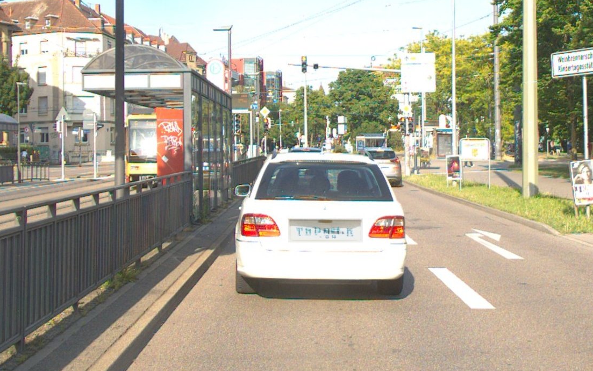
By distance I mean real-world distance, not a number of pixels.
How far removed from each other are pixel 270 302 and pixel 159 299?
3.80ft

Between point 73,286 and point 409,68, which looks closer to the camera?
point 73,286

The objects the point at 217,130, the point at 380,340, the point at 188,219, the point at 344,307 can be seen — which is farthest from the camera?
the point at 217,130

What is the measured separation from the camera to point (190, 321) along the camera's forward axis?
25.9 feet

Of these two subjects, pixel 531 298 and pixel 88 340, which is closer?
pixel 88 340

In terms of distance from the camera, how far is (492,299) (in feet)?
30.2

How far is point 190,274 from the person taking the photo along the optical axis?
390 inches

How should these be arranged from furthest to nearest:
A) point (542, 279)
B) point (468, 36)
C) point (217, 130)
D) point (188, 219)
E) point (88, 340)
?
1. point (468, 36)
2. point (217, 130)
3. point (188, 219)
4. point (542, 279)
5. point (88, 340)

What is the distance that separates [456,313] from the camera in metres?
8.26

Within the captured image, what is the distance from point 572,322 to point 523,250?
19.5 feet

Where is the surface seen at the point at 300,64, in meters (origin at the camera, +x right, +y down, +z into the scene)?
(0.18, -5.99, 44.88)

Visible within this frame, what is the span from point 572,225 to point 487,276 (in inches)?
262

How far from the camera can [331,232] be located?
8.28 meters

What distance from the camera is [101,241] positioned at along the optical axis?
26.8 ft

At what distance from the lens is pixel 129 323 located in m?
7.09

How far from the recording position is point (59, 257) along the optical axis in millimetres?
6712

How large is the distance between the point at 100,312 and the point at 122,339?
3.54 feet

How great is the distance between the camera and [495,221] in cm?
1944

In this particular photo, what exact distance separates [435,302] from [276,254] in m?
1.86

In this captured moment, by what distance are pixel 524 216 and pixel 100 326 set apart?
45.8 ft

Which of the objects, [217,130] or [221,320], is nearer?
[221,320]

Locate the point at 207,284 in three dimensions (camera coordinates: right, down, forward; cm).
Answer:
(-101, 107, 1002)

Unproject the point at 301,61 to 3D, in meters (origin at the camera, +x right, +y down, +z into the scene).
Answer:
(0.25, -6.12, 44.72)
